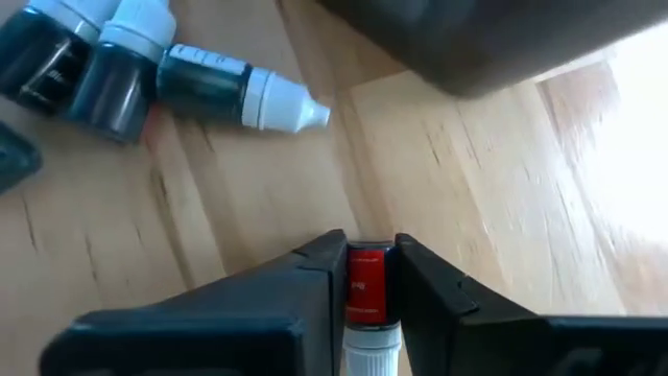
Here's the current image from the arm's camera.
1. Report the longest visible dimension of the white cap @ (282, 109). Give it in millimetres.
25 millimeters
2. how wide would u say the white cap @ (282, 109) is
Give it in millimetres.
14 millimeters
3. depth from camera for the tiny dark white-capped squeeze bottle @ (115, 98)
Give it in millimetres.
88 millimeters
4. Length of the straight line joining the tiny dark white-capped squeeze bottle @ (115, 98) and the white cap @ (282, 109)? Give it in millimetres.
43 millimeters
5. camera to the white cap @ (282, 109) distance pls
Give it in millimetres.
96 millimeters
